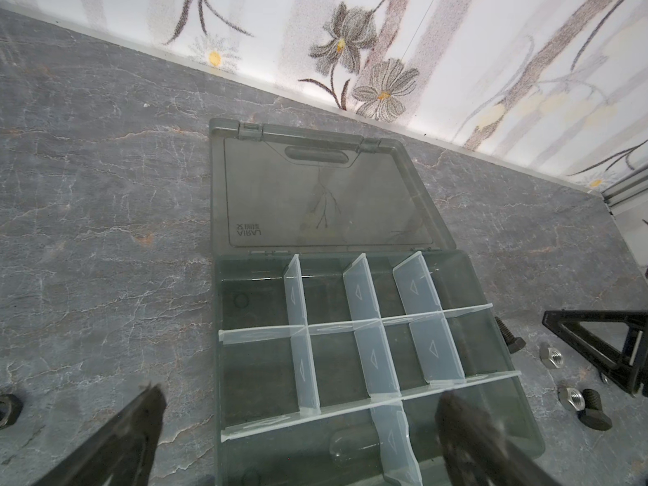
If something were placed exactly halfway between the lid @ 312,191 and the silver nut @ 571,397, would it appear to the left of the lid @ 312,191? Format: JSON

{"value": "no"}

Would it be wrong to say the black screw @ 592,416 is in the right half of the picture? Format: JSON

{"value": "no"}

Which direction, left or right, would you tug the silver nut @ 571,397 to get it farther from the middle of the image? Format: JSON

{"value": "right"}

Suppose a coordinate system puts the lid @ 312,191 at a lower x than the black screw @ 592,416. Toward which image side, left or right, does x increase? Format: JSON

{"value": "right"}

